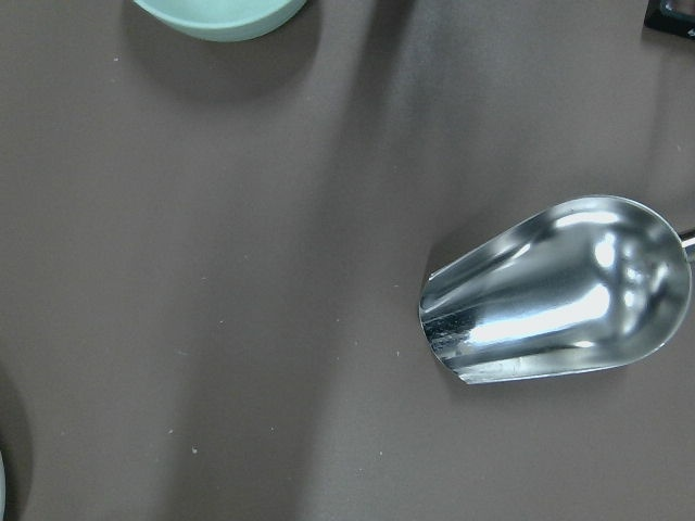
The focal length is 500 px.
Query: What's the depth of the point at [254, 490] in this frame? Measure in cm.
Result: 31.4 cm
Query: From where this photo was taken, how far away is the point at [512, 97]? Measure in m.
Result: 0.326 m
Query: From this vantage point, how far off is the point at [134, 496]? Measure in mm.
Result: 316 mm
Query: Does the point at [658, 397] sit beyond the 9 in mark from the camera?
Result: yes
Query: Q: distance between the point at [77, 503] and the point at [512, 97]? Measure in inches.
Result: 15.0 in
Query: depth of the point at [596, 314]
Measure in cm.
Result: 29.1 cm
